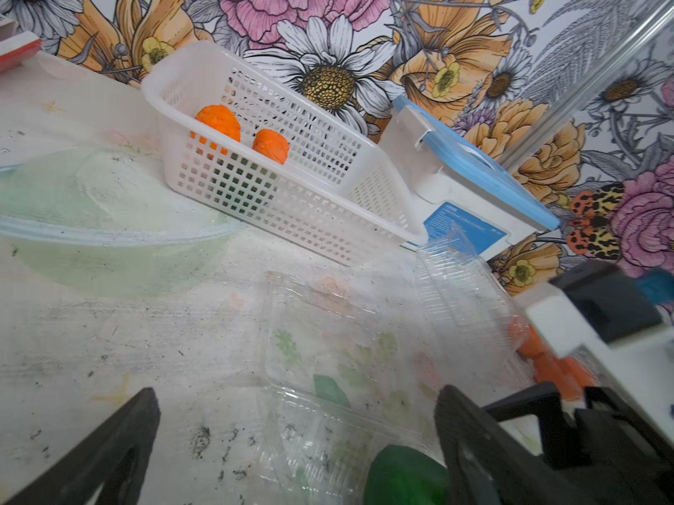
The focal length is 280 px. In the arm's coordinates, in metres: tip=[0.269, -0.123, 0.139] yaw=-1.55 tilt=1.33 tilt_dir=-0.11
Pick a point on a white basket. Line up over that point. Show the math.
White basket: pixel (330, 200)
Where the gripper would land: (194, 483)
Error right in the image ≈ 0.060 m
Error up in the image ≈ 0.214 m
Image right, in the arm's axes = (cos(yaw), sin(yaw)) = (cos(-1.55), sin(-1.55)) = (0.021, -1.000)
Image up, in the arm's axes = (-sin(yaw), cos(yaw)) = (1.000, 0.021)
Move = error right × image right + error up × image up = 0.060 × (0.021, -1.000) + 0.214 × (1.000, 0.021) = (0.215, -0.056) m
Target = tip + move = (0.269, -0.123) + (0.215, -0.056) = (0.484, -0.179) m
Length of the move = √(0.215² + (-0.056)²) = 0.222 m
Already lined up (within 0.02 m)? 0.222 ≥ 0.02, so no
